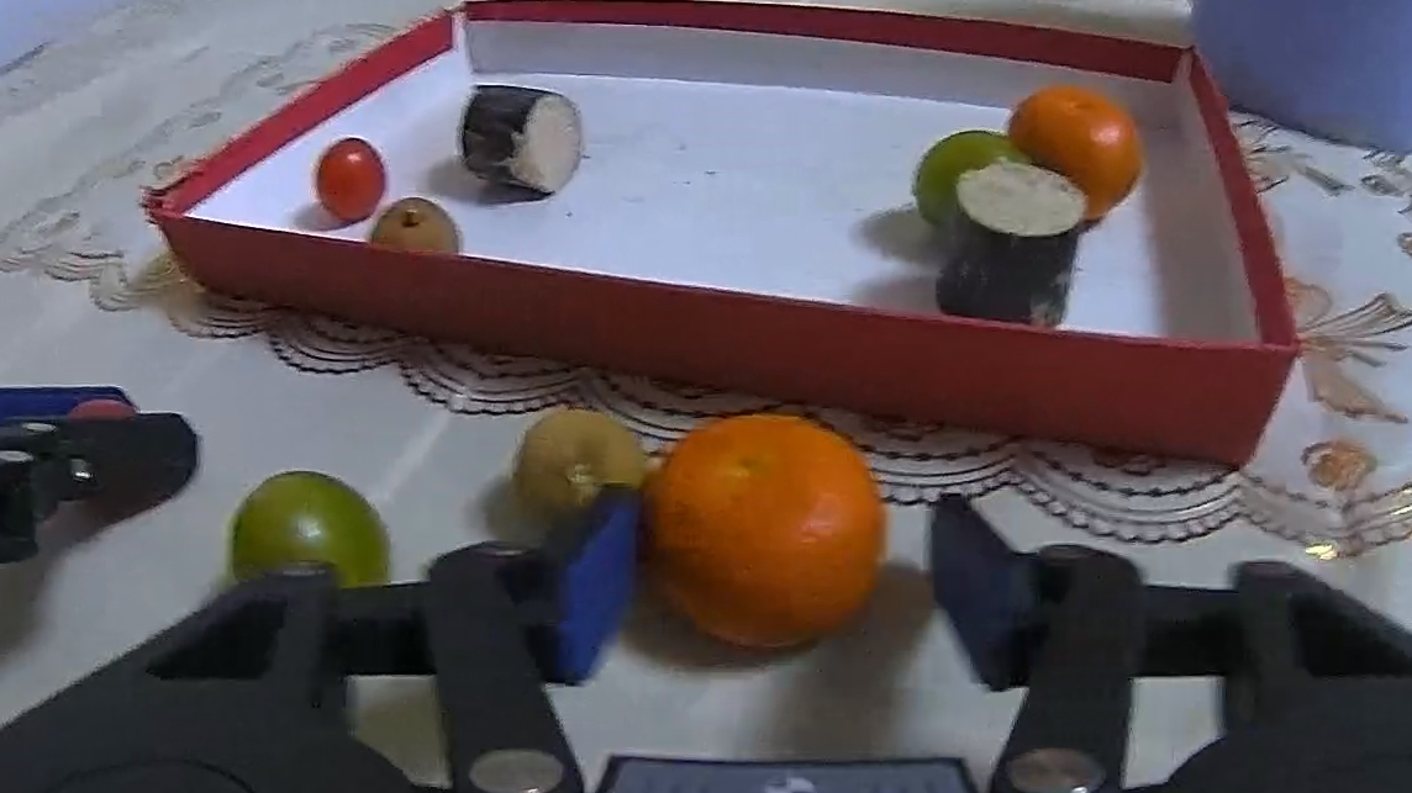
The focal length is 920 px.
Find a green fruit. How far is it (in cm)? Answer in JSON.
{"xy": [310, 529], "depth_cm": 14.8}
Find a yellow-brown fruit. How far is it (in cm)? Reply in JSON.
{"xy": [579, 461], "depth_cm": 17.3}
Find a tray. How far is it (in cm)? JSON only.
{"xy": [715, 332], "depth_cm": 20.6}
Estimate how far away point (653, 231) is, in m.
0.284
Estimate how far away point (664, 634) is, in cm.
16.3
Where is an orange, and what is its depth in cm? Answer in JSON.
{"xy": [767, 529], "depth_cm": 13.4}
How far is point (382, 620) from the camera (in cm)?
8.4
